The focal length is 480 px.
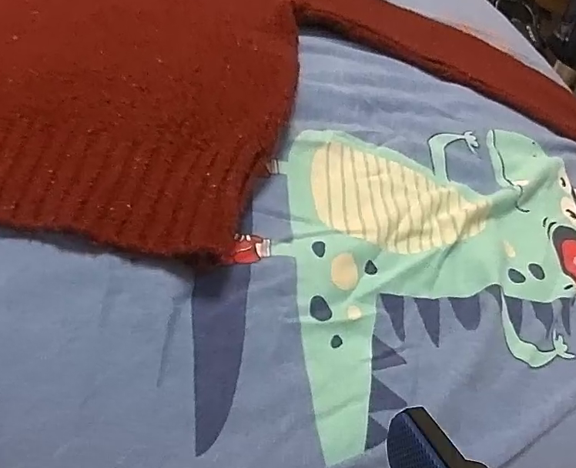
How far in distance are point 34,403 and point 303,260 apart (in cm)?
14.9

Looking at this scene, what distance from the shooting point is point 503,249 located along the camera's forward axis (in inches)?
11.59

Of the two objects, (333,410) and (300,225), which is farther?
(300,225)

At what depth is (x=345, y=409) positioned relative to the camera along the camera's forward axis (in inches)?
8.35

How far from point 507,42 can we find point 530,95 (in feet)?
0.561

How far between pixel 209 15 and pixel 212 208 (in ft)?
0.711

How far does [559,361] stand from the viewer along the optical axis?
25.6 centimetres

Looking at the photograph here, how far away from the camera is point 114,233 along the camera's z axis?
220mm

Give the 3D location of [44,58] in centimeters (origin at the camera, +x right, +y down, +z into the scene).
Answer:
(-16.6, -12.9, 28.8)

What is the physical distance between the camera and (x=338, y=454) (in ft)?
0.651

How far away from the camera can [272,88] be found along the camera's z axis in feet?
0.979

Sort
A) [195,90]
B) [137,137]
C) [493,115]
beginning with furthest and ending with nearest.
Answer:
1. [493,115]
2. [195,90]
3. [137,137]

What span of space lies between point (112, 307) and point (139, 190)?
0.065m

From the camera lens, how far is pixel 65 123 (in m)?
0.254

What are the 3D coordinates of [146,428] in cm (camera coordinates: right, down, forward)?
(-5.7, 8.2, 18.1)

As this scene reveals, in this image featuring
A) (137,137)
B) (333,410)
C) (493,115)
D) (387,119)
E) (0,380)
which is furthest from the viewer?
(493,115)

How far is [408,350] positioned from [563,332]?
123 millimetres

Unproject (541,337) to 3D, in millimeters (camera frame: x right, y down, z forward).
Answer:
(161, 59, 262)

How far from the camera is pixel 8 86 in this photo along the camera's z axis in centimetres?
26.5

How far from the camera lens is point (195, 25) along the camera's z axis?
348mm

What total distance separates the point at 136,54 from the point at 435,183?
22.4 cm

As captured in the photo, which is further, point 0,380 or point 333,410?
point 333,410

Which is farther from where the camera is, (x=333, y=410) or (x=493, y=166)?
(x=493, y=166)
